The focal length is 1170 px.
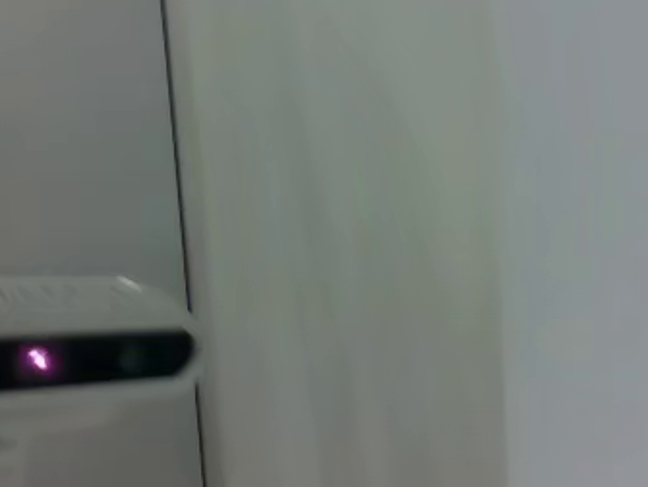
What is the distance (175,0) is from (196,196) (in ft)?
1.05

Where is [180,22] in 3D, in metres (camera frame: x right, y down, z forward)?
(-0.231, -0.359, 1.896)

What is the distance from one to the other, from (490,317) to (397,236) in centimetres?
20.0

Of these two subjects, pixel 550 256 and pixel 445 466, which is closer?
pixel 550 256

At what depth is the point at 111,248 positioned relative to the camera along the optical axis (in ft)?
6.57

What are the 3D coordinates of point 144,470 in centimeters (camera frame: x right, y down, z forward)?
(-31.9, 40.4, 209.5)

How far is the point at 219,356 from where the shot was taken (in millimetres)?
1946

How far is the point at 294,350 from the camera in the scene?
164.1 cm

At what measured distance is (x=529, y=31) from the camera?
719 mm

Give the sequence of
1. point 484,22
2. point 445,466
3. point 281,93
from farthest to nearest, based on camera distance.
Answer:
point 281,93
point 445,466
point 484,22

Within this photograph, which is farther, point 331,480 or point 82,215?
point 82,215

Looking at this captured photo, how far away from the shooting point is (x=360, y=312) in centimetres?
142.7

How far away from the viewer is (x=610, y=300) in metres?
0.68

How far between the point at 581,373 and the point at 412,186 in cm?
57.8

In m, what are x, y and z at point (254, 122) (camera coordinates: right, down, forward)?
(-0.099, -0.173, 1.665)

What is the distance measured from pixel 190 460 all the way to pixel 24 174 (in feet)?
1.95

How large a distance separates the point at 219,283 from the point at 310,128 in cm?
47.6

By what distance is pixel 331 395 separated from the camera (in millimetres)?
1540

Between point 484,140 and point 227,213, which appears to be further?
point 227,213

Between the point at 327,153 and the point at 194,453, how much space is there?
2.821ft

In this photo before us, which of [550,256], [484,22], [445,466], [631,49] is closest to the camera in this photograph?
[631,49]

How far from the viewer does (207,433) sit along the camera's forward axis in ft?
6.76

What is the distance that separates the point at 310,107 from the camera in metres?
1.49
